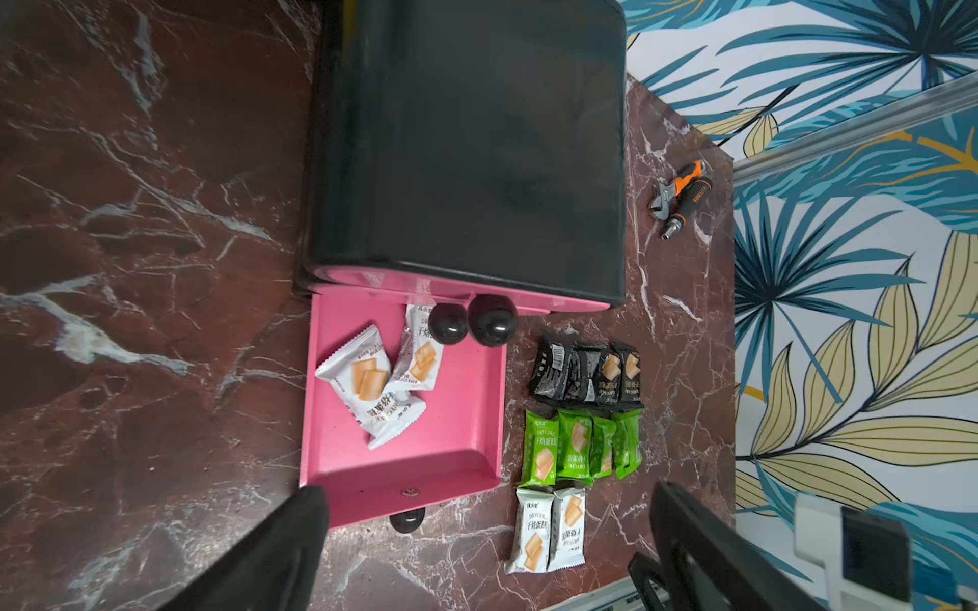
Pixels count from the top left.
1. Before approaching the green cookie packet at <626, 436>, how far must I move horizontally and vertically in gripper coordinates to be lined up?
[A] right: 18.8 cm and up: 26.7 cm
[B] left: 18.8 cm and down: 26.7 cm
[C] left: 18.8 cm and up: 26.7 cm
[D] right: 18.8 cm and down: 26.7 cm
[D] right: 18.8 cm and down: 26.7 cm
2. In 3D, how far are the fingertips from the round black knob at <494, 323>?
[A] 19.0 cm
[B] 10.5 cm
[B] 10.5 cm
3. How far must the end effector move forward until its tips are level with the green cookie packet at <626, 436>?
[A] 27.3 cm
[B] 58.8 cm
[A] 27.3 cm
